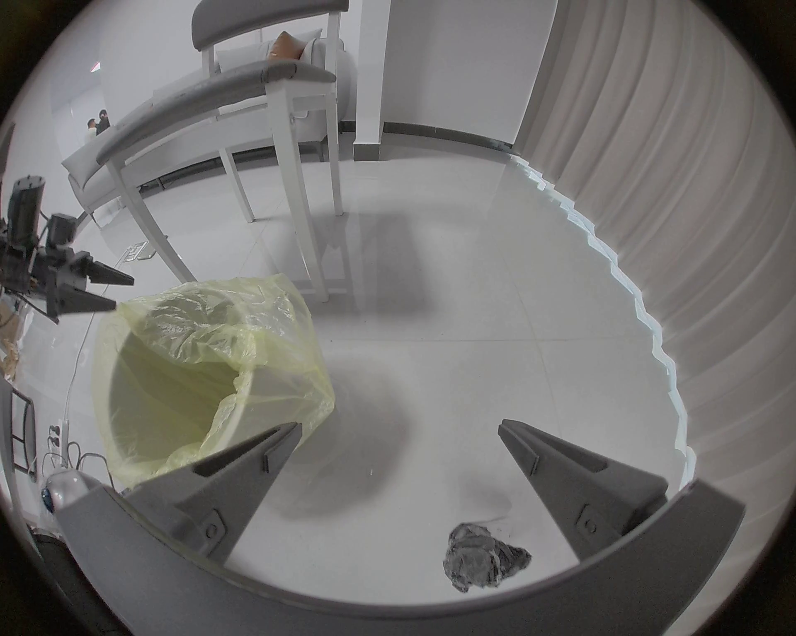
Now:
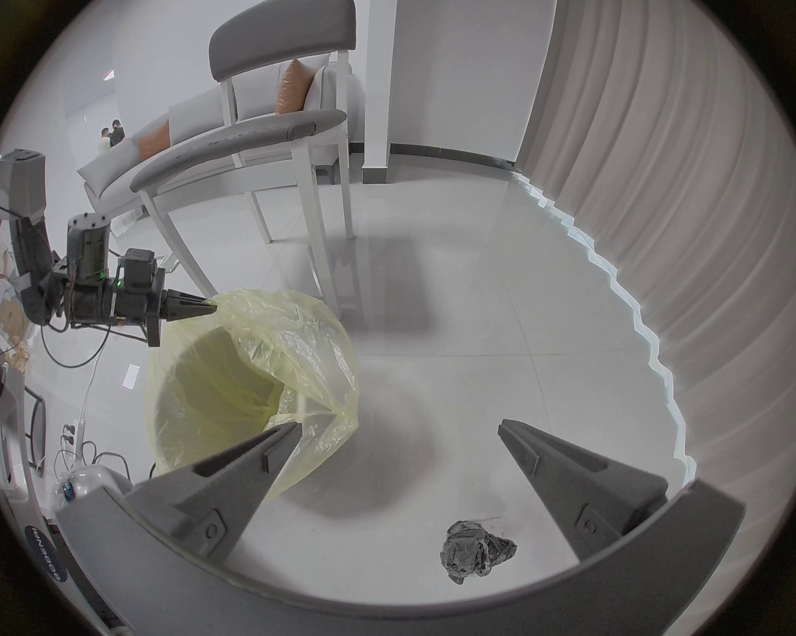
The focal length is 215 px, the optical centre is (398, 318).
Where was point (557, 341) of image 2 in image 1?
[561, 326]
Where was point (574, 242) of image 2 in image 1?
[574, 226]
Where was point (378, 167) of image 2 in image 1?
[371, 143]
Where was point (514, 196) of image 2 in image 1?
[513, 178]
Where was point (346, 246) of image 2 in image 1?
[335, 223]
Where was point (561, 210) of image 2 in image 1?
[561, 193]
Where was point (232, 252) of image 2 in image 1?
[213, 233]
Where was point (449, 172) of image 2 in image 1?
[445, 151]
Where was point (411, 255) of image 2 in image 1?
[405, 233]
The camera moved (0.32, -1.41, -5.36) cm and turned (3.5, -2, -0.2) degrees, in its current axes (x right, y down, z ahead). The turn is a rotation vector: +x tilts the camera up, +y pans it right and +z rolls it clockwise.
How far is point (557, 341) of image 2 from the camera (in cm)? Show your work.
Same point in image 1: (561, 326)
Lens distortion: too large to triangulate
Depth ~ 55.5 cm
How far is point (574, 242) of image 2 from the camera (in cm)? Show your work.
Same point in image 1: (574, 226)
Lens distortion: too large to triangulate
Depth ~ 94.7 cm
